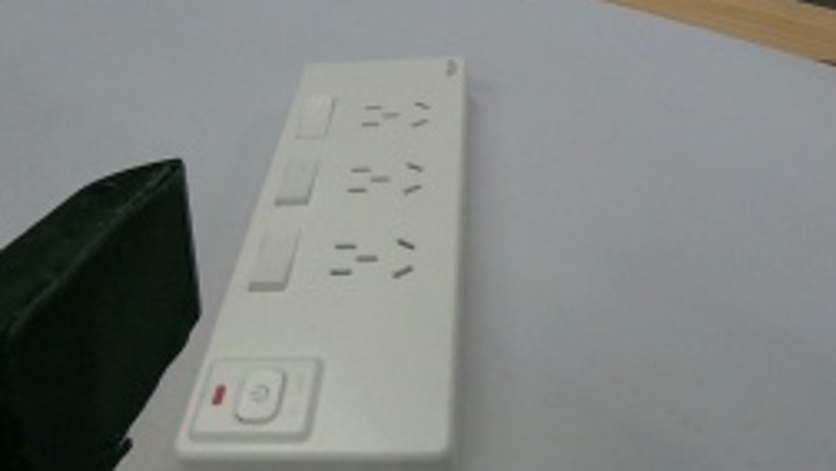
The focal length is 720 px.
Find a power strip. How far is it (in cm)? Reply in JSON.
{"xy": [320, 412], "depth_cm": 22.3}
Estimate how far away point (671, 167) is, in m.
0.33
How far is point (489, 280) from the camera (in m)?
0.29
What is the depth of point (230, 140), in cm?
37.4
